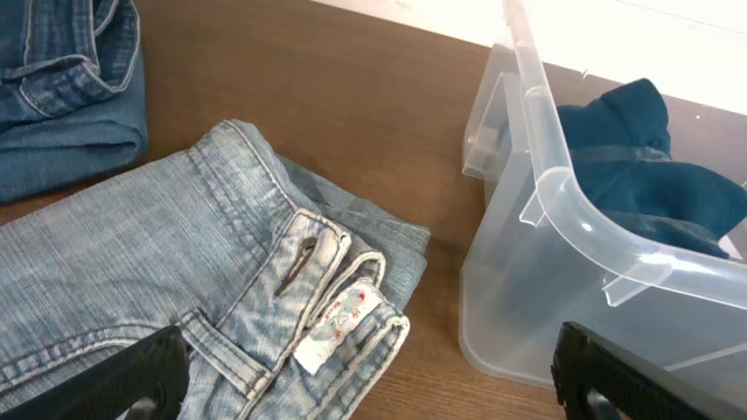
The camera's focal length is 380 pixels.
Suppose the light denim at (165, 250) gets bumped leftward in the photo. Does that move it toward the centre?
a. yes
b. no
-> b.
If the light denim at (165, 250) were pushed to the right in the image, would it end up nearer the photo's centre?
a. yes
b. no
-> a.
